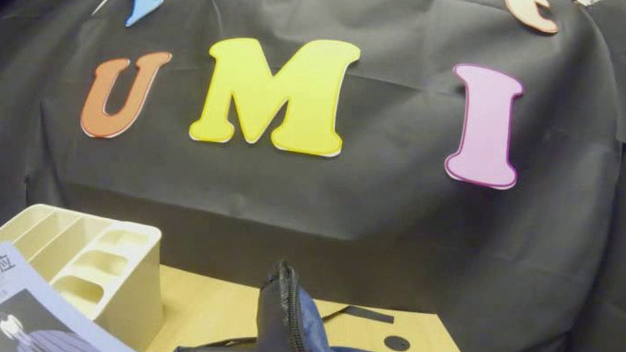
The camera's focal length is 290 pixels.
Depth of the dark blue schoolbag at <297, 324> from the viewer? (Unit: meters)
0.13 m

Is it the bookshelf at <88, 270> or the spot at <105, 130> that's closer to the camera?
The bookshelf at <88, 270>

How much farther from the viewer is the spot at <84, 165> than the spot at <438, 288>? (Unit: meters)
0.12 m

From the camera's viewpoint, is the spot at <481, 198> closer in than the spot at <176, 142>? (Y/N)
Y

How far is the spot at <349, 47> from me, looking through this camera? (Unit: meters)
0.63 m

